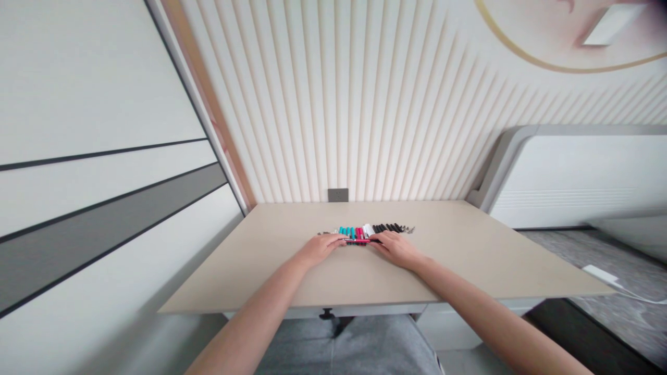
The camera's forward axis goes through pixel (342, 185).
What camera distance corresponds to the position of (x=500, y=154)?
61.5cm

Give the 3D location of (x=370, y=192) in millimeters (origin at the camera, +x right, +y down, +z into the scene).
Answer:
(122, 43, 718)

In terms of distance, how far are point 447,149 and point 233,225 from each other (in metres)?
0.886

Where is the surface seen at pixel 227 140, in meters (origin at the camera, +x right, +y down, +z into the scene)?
(-0.385, -0.199, 0.555)

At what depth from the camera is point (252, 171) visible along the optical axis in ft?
2.086

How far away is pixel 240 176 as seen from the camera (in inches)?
25.28

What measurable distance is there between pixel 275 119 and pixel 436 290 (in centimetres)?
71.1

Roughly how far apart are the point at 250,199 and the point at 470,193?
0.988 meters

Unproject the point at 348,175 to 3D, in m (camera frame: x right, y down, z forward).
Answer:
(0.028, -0.049, 0.664)

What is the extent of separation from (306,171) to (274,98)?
0.319m

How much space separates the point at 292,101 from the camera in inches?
19.58

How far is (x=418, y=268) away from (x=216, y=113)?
774mm

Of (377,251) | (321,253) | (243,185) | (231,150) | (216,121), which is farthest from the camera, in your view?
(243,185)

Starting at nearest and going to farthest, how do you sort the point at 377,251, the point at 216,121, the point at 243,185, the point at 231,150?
the point at 377,251 < the point at 216,121 < the point at 231,150 < the point at 243,185

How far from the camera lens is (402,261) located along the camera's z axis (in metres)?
0.379

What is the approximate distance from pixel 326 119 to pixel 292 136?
137 millimetres

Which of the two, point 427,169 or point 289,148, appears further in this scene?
point 427,169

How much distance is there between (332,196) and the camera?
2.355 feet

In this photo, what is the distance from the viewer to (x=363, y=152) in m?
0.613

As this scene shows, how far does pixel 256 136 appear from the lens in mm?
552

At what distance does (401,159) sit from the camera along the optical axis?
0.641m

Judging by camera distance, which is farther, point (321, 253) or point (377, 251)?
point (377, 251)

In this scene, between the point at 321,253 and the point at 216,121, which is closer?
the point at 321,253
